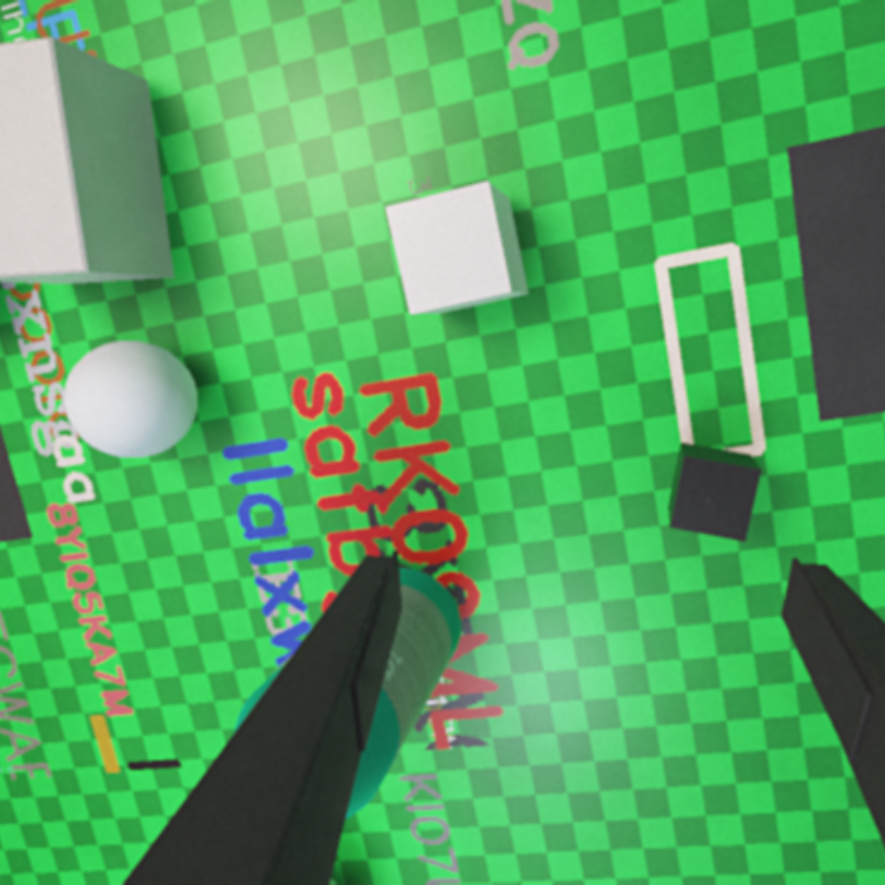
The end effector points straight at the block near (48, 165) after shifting 15.3 cm to the left and 5.0 cm up.
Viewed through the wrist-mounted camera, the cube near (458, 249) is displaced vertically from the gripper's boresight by 2.9 cm up.
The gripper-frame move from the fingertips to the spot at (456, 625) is 3.7 cm to the left, 10.2 cm down and 11.1 cm forward.
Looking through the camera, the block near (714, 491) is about 21.6 cm away.
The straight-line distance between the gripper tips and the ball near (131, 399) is 18.2 cm.
